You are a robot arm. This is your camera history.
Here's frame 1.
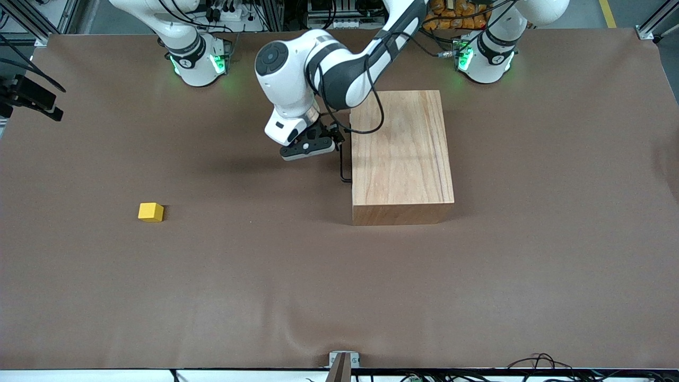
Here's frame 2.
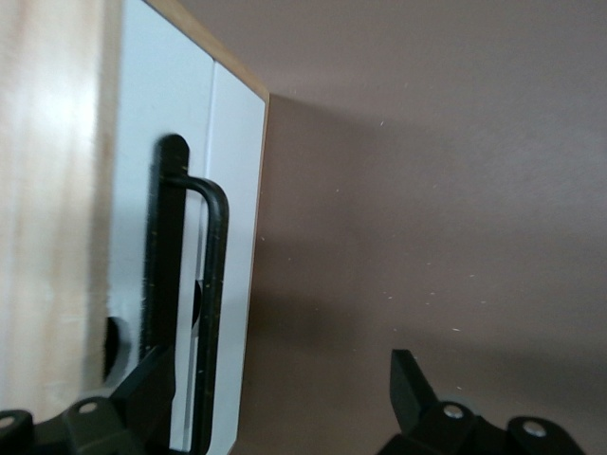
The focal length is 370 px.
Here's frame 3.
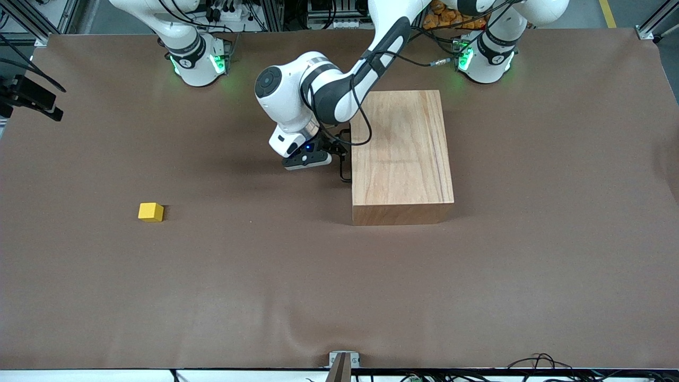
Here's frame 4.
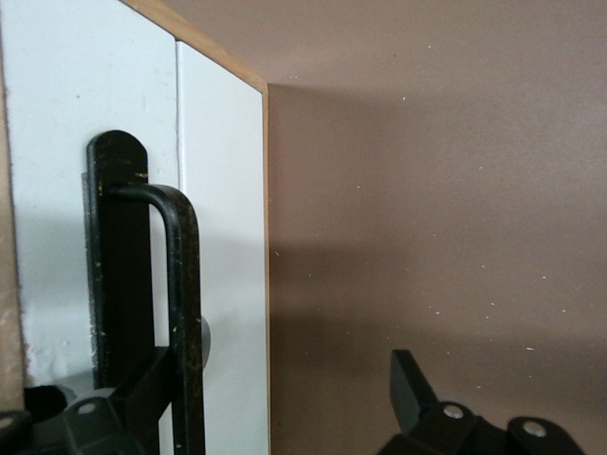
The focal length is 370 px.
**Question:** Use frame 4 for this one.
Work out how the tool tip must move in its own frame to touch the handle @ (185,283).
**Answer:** 3.5 cm to the left, then 4.5 cm up, then 2.3 cm back

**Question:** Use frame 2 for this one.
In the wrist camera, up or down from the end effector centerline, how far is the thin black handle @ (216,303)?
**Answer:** 2.1 cm up

